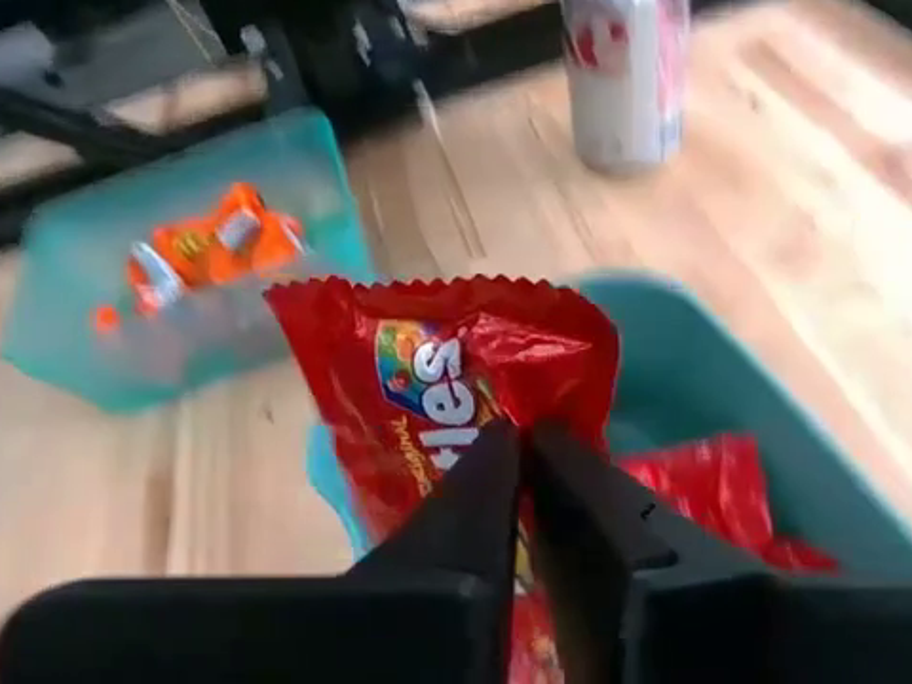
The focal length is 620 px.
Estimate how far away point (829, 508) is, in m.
0.176
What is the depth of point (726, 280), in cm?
31.2
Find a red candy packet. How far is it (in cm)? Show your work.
Position in the image: (430, 358)
Opposite edges: (323, 416), (588, 301)
Size in pixels = √((588 − 323)² + (416 − 301)²) = 289 px
Actual size ≈ 5.6 cm
Depth = focal length × actual size / size in pixels = 620 × 5.6 / 289 = 12.0 cm
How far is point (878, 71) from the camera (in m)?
0.383
